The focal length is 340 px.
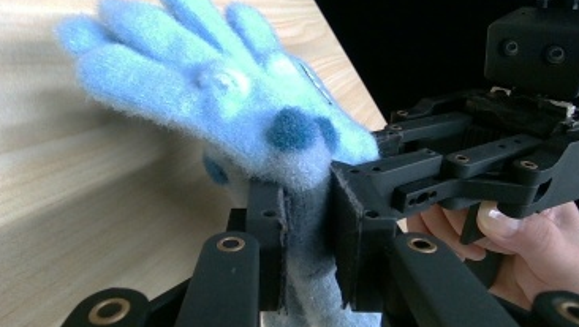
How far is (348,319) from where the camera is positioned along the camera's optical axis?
0.284 ft

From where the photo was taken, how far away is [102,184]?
0.397 feet

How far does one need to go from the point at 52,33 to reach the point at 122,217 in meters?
0.077

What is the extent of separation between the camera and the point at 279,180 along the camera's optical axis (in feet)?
0.293

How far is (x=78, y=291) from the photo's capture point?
0.101m

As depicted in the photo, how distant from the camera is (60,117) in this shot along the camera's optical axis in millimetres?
119

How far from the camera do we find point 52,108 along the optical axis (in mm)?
118

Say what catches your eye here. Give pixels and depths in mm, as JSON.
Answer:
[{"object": "glove", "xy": [209, 90], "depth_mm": 87}]

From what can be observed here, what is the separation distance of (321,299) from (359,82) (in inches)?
14.08

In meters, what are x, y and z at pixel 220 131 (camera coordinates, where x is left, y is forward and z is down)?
(0.017, 0.086, -0.008)

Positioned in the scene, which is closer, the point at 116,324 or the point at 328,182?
the point at 116,324

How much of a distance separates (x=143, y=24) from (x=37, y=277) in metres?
0.078

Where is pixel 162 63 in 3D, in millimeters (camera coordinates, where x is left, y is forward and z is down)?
(33, 88, -26)

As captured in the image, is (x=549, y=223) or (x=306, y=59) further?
(x=306, y=59)

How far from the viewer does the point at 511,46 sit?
0.540ft

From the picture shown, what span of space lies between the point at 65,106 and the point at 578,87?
0.673 feet

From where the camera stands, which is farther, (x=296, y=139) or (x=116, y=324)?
(x=296, y=139)

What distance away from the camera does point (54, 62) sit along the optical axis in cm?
12.6
